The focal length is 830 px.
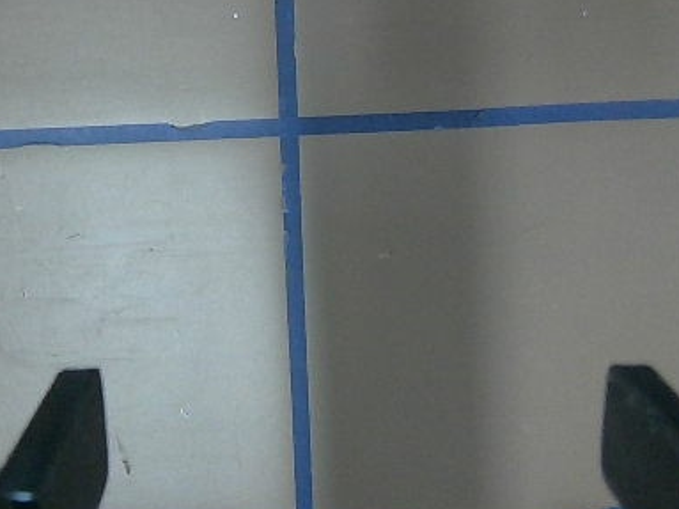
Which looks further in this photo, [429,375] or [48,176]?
[429,375]

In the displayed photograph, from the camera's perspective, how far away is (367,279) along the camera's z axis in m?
0.457

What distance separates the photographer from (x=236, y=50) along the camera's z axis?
1.370 ft

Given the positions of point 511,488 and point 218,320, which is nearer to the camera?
point 218,320

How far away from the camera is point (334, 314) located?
1.514ft

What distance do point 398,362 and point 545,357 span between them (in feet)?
0.269

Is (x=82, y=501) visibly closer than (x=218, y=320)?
Yes

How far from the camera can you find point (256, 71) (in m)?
0.421

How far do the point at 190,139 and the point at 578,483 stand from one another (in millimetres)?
297

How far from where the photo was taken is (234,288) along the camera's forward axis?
1.489 feet

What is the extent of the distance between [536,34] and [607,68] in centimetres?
4.2

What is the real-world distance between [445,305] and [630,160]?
0.409ft

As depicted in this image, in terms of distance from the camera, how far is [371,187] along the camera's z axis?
0.442 meters

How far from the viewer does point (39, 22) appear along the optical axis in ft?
1.336

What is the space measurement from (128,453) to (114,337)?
7.0 cm

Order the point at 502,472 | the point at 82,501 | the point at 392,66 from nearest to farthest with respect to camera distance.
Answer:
the point at 82,501, the point at 392,66, the point at 502,472

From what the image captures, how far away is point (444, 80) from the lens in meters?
0.428

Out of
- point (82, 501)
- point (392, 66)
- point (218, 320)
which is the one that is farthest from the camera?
point (218, 320)

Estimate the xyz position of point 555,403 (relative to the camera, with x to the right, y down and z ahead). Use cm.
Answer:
(12.2, 8.3, 48.4)

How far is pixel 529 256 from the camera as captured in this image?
0.459 meters

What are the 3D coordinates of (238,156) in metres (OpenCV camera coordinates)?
(-0.053, -0.051, 0.433)

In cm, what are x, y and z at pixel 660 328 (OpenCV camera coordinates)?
(17.7, 4.1, 47.5)

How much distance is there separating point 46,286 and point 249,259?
0.111 m
